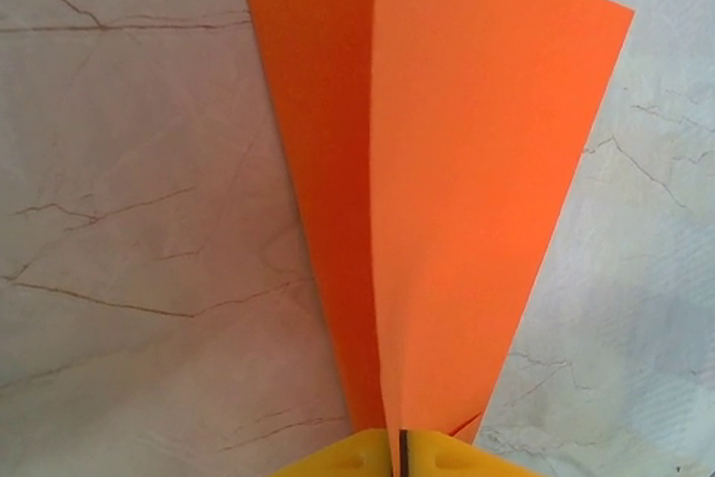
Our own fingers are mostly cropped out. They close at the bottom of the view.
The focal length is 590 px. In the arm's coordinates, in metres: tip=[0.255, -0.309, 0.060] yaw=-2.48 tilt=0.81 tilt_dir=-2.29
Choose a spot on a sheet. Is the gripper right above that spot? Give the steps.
Sheet: pixel (465, 151)
Going straight down, the gripper lands at: (251, 368)
Gap right in the image ≈ 0.060 m
Gap up in the image ≈ 0.038 m
Image right, in the arm's axes = (cos(yaw), sin(yaw)) = (cos(-2.48), sin(-2.48)) = (-0.789, -0.614)
Image up, in the arm's axes = (-sin(yaw), cos(yaw)) = (0.614, -0.789)
Move = gap right × image right + gap up × image up = 0.060 × (-0.789, -0.614) + 0.038 × (0.614, -0.789) = (-0.024, -0.067) m
New position = tip + move = (0.255, -0.309) + (-0.024, -0.067) = (0.231, -0.376) m
Length of the move = √((-0.024)² + (-0.067)²) = 0.071 m
Lined up (within 0.02 m)? 0.071 ≥ 0.02, so no
